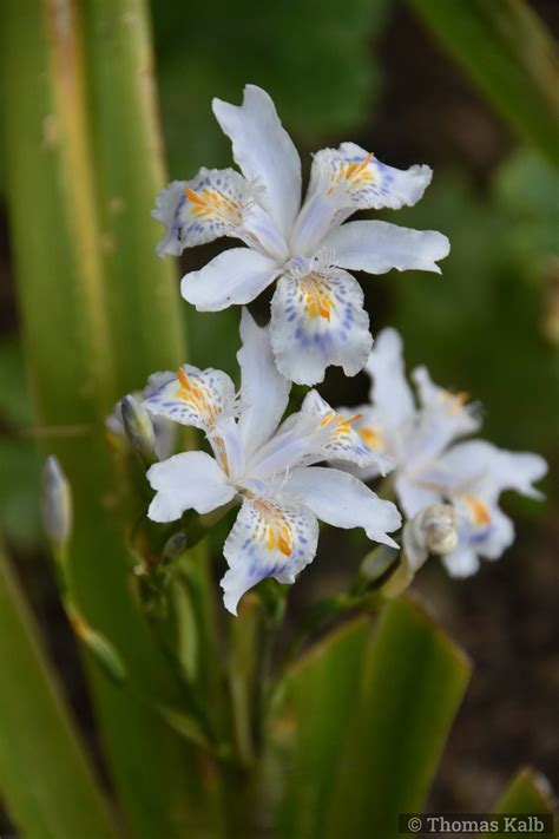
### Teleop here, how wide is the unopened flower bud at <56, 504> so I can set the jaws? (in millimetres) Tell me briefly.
Close to 6 mm.

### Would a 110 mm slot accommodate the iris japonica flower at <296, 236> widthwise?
yes

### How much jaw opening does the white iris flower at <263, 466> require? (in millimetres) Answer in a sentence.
It measures about 48 mm.

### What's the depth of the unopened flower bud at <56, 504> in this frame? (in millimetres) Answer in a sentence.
The unopened flower bud at <56, 504> sits about 304 mm away.

